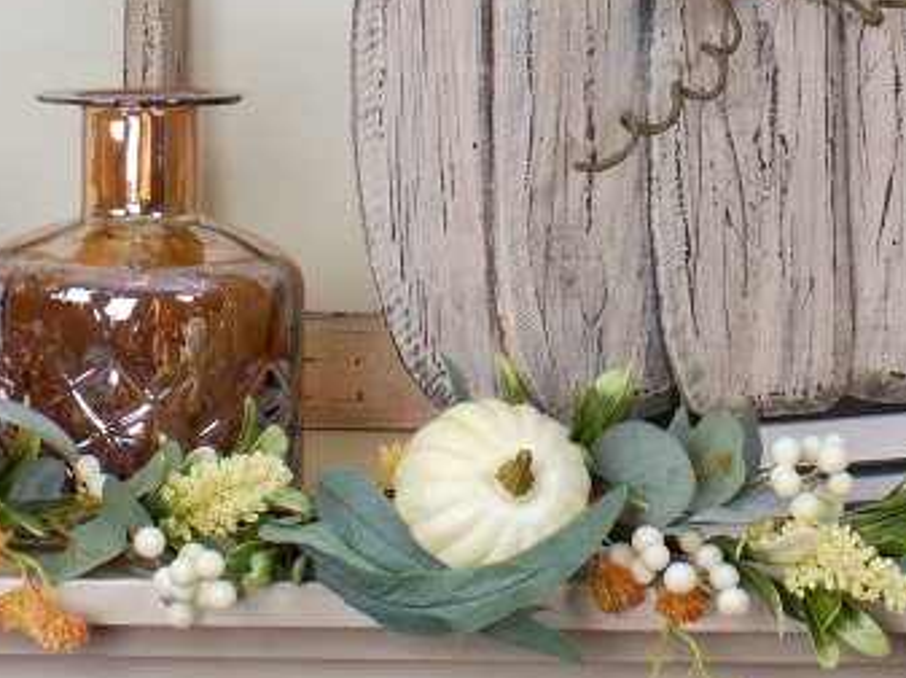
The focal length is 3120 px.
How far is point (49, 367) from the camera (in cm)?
118.7
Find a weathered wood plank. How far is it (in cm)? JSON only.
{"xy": [434, 98], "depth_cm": 119.7}
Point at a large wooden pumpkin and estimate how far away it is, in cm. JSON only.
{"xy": [746, 181], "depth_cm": 122.1}
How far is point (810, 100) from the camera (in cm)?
123.0
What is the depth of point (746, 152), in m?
1.221
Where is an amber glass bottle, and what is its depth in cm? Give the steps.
Position in the image: (146, 297)
Opposite edges: (100, 90), (178, 442)
Apparent span = √((178 - 100)² + (442 - 90)²) = 361 px
Physical span ≈ 13.9 cm
Depth = focal length · physical span / apparent span = 3120 · 13.9 / 361 = 120.1 cm
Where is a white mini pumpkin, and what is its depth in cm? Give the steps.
Position in the image: (487, 482)
Opposite edges: (396, 507), (584, 456)
Apparent span = √((584 - 396)² + (507 - 456)²) = 195 px
Physical span ≈ 6.9 cm
Depth = focal length · physical span / apparent span = 3120 · 6.9 / 195 = 110.4 cm
